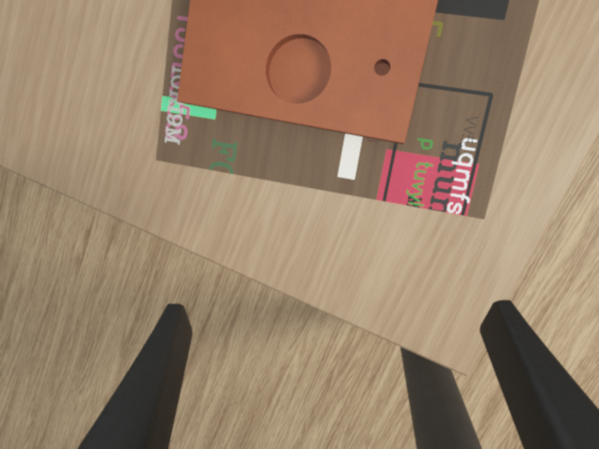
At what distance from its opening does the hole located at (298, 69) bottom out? 0.010 m
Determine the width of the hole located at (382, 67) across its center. 0.011 m
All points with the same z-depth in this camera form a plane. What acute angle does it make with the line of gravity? 77°
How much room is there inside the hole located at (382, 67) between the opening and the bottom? 0.011 m
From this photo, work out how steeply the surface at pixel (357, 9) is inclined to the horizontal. 0°
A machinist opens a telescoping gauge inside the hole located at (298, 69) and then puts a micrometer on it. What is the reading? 0.047 m
